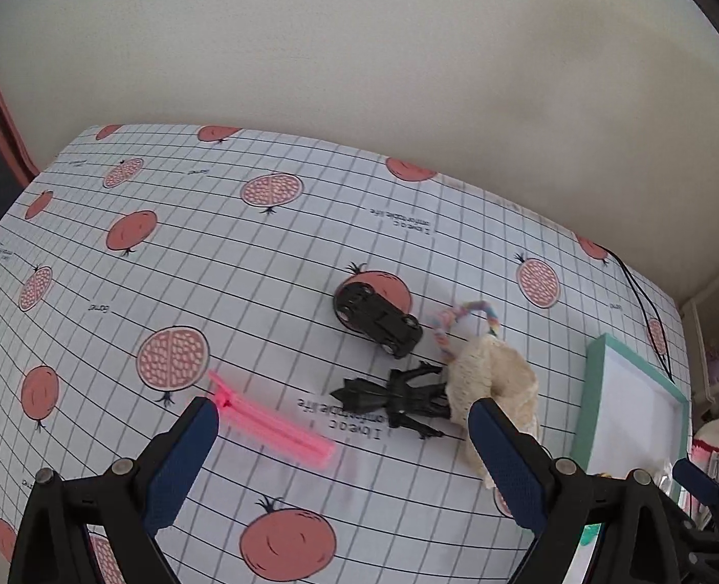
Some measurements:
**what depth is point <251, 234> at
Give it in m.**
0.315 meters

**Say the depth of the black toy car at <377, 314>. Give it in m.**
0.253 meters

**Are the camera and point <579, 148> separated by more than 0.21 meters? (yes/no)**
yes

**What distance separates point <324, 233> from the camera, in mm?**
329 millimeters

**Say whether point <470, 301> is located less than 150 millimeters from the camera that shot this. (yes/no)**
no

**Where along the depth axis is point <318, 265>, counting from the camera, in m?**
0.307 meters

